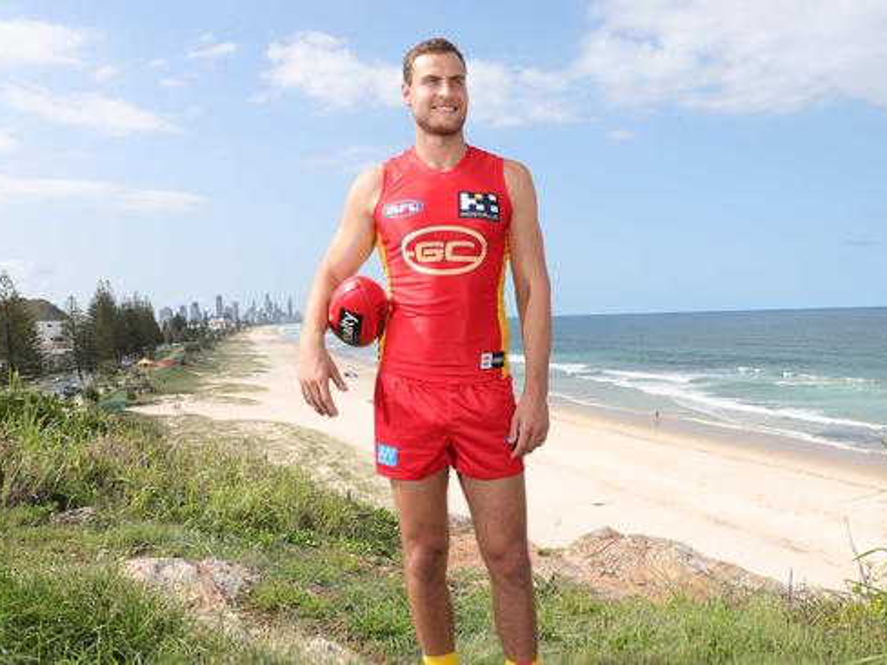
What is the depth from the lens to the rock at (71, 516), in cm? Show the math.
Edge pixels: (51, 520), (97, 513)
True size parallel to the image plane ≈ 35.6 cm
Apparent size = √((97 − 51)² + (520 − 513)²) = 47 px
Focal length ≈ 820 px
Depth = focal length × true size / apparent size = 820 × 35.6 / 47 = 621.1 cm
